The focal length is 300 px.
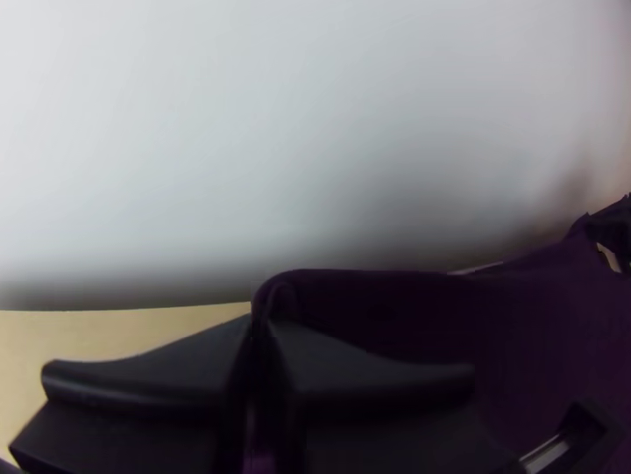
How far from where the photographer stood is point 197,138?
229 millimetres

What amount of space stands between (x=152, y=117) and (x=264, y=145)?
0.100m

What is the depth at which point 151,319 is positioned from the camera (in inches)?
6.54

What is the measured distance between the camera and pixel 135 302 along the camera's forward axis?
11.80 inches

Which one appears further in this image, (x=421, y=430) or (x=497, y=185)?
(x=497, y=185)

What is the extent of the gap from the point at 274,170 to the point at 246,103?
6.8cm

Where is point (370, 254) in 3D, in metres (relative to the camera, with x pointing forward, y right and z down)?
(0.368, 0.068, 0.022)

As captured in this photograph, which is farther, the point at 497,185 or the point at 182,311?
the point at 497,185

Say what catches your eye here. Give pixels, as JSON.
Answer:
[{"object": "dark cloth", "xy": [402, 302]}]

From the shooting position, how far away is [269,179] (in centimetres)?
27.3

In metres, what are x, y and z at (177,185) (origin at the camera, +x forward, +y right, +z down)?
(0.247, -0.122, -0.047)

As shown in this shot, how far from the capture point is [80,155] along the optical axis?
0.197 metres

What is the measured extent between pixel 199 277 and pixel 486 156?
1.273ft

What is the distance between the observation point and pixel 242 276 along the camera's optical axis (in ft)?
1.072

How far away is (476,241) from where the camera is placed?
43.3cm

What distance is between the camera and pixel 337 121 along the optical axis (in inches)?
10.28

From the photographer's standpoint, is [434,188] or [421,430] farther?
[434,188]

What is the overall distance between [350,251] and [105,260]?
0.908ft
